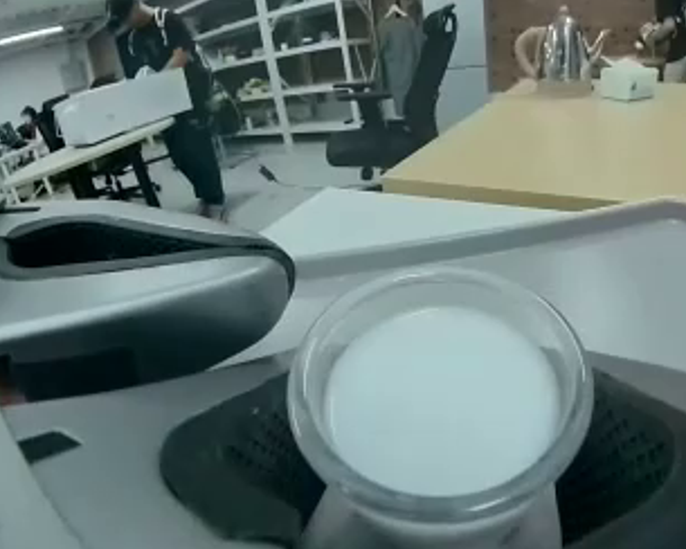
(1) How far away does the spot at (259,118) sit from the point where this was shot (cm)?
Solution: ~407.4 cm.
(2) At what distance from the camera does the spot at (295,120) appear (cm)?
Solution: ~401.2 cm.
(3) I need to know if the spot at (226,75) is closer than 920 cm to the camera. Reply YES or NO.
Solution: YES.
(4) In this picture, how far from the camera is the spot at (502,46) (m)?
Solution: ~2.469 m.
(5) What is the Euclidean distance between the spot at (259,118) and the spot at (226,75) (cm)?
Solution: ~80.7 cm.
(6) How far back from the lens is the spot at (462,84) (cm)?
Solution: ~244.2 cm.
